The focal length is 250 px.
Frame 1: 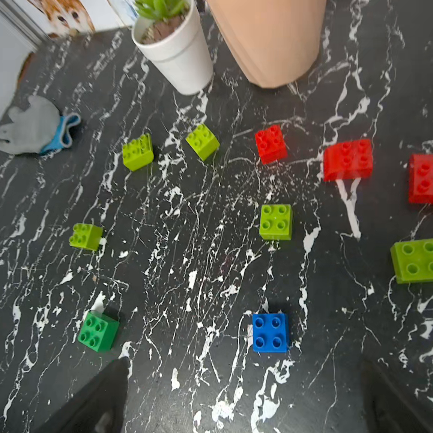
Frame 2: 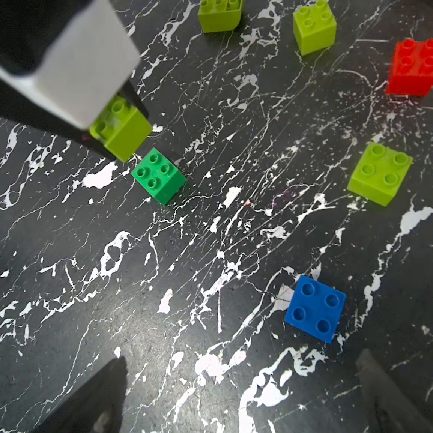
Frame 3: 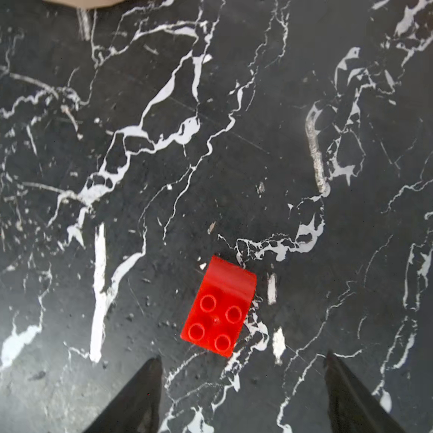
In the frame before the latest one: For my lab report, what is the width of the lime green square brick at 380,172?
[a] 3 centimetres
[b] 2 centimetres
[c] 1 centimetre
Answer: [a] 3 centimetres
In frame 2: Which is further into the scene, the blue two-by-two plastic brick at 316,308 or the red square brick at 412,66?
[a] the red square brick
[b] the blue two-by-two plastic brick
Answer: [a] the red square brick
